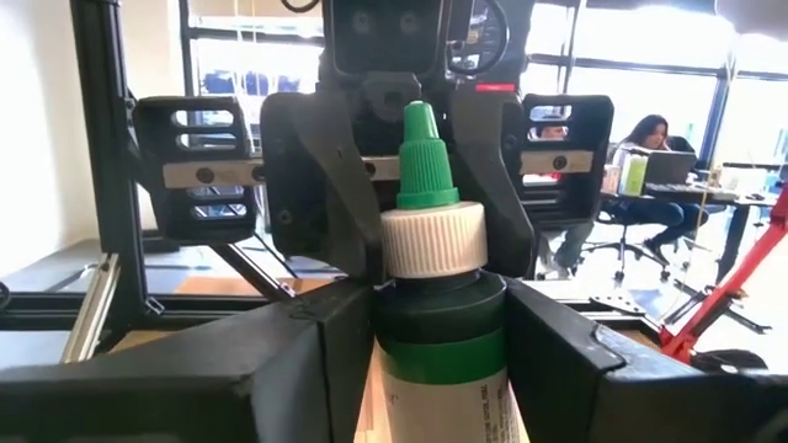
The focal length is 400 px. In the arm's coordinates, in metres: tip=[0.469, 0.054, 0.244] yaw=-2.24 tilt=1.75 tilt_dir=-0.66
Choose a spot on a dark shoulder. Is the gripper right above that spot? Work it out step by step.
Dark shoulder: at (437, 308)
Going straight down, the gripper lands at: (439, 288)
Error right in the image: about -0.002 m
Error up in the image: about -0.022 m
Image right, in the arm's axes = (cos(yaw), sin(yaw)) = (cos(-2.24), sin(-2.24)) = (-0.620, -0.784)
Image up, in the arm's axes = (-sin(yaw), cos(yaw)) = (0.784, -0.620)
Move = error right * image right + error up * image up = -0.002 * (-0.620, -0.784) + (-0.022) * (0.784, -0.620) = (-0.016, 0.015) m
New position = tip + move = (0.469, 0.054) + (-0.016, 0.015) = (0.453, 0.069) m
Length of the move = sqrt((-0.016)^2 + 0.015^2) = 0.022 m
Lined up (within 0.02 m)? 0.022 >= 0.02, so no
